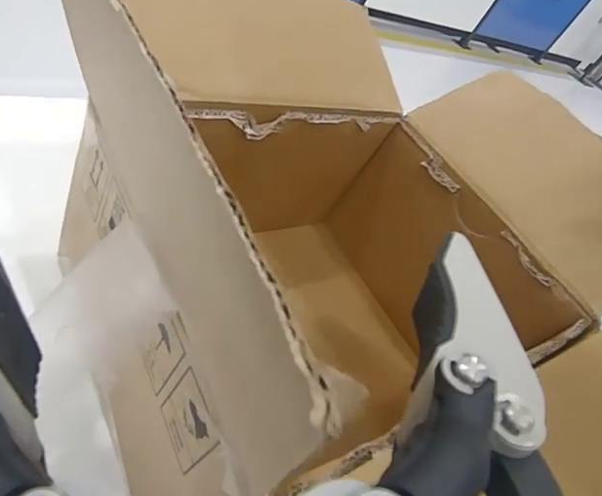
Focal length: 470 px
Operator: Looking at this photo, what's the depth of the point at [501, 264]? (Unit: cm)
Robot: 41.0 centimeters
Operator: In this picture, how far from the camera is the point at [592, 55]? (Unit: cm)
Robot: 490.1 centimeters
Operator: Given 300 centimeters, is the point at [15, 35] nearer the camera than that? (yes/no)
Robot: Yes
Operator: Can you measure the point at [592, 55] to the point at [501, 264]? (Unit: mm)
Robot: 5569 millimeters
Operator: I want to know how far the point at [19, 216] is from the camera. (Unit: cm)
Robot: 36.0 centimeters
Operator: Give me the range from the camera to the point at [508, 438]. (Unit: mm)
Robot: 88 millimeters
